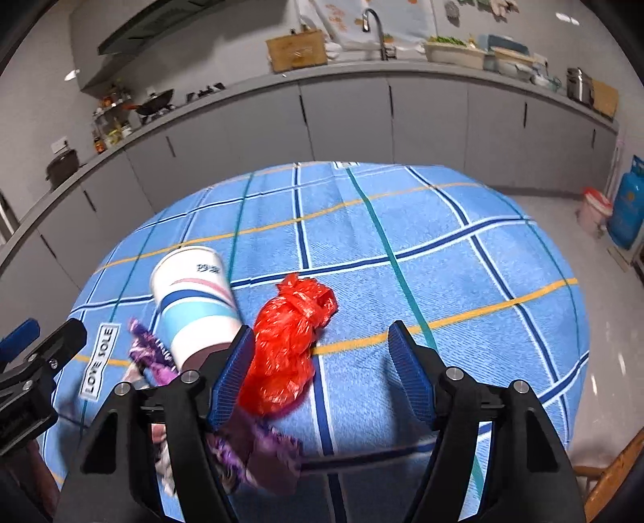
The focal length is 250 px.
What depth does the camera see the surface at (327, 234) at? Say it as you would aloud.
Twenty-five centimetres.
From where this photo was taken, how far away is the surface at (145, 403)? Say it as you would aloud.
Six centimetres.
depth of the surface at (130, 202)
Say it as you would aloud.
One hundred twenty-nine centimetres.
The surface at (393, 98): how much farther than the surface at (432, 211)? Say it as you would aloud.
Seventy-three centimetres.
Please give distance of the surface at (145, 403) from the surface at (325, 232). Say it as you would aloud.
Twenty-two centimetres.
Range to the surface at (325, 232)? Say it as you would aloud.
Twenty-five centimetres.
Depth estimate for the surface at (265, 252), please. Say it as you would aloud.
Twenty-five centimetres.
